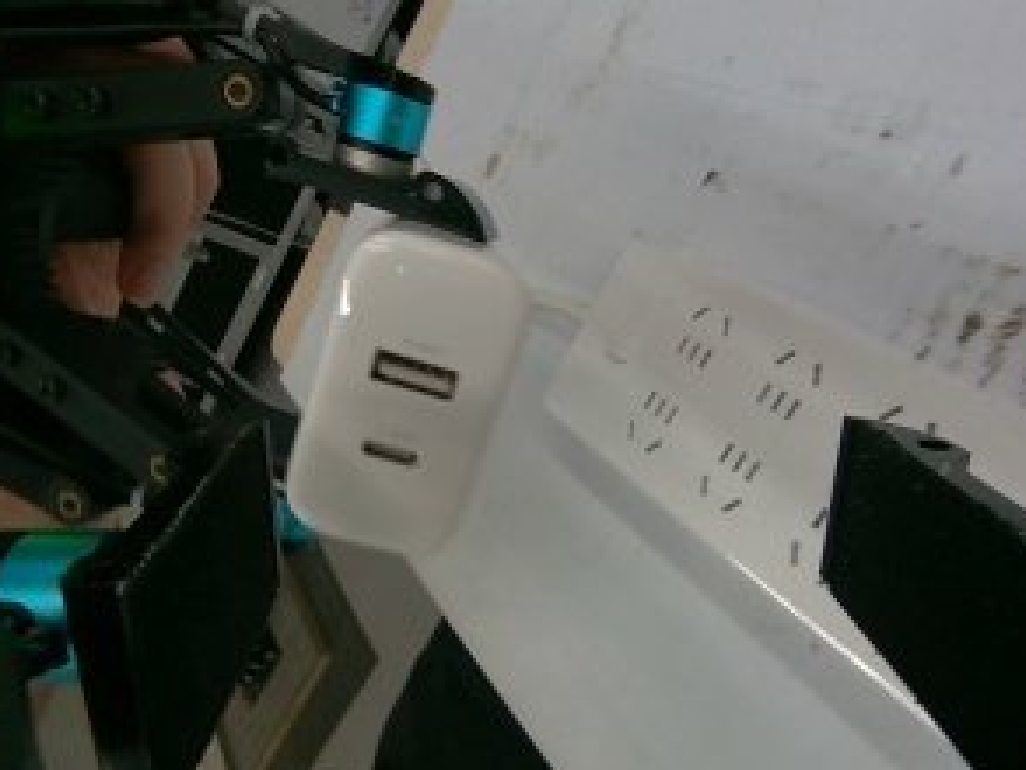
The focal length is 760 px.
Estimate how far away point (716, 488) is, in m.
0.278
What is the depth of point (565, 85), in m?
0.436
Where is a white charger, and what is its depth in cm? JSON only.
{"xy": [432, 299], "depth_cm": 11.1}
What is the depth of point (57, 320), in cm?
14.7
